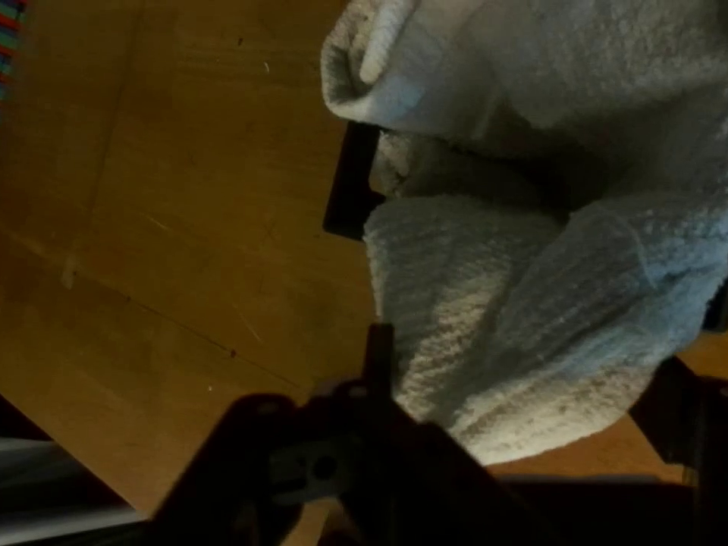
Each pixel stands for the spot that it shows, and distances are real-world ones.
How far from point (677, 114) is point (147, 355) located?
0.436 m

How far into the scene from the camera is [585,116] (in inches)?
5.98

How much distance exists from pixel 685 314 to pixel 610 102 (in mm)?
57

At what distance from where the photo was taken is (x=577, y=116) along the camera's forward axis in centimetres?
15.4

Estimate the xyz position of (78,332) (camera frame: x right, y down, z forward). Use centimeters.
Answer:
(-25.7, 5.4, 52.5)

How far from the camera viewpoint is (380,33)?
16.1 centimetres

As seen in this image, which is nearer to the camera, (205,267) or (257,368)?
(257,368)

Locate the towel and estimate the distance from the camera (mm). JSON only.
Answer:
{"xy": [508, 302], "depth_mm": 143}

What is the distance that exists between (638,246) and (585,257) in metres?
0.012

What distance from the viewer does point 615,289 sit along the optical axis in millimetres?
125

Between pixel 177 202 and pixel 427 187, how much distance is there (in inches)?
12.36

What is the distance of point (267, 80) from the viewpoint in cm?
42.5

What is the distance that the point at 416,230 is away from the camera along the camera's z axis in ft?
0.547

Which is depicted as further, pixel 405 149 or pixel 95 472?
pixel 95 472

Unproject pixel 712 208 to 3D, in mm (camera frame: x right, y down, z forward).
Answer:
(78, -14, 119)

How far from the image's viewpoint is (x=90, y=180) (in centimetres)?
54.0

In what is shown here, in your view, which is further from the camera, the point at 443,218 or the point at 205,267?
the point at 205,267

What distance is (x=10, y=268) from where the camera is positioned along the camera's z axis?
1.976 feet
